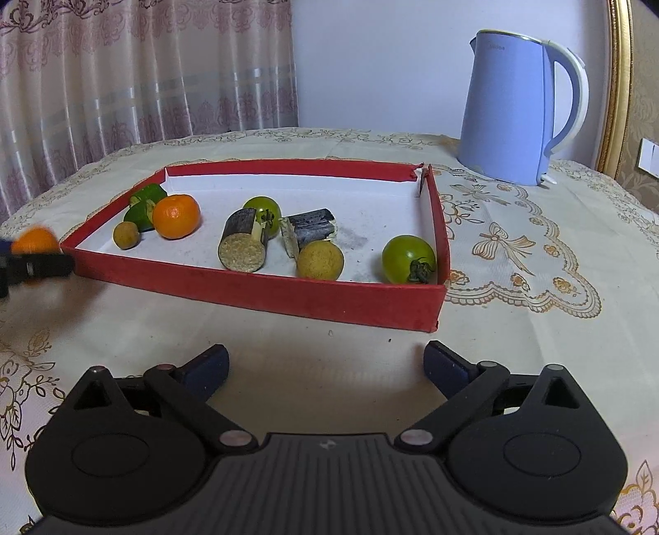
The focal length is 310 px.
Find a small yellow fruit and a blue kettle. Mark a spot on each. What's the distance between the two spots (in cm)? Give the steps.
Small yellow fruit: pixel (321, 259), depth ≈ 18.6 cm
Blue kettle: pixel (509, 142), depth ≈ 35.1 cm
Gap across the image ≈ 31.4 cm
Depth gap = 35.1 - 18.6 = 16.5 cm
Total distance = √(gap across the image² + depth gap²) = √(31.4² + 16.5²) = 35.5 cm
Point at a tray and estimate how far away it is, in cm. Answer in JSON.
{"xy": [376, 201], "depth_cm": 29.6}
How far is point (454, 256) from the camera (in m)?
0.23
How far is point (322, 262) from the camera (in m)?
0.18
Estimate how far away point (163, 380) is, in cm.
7.6
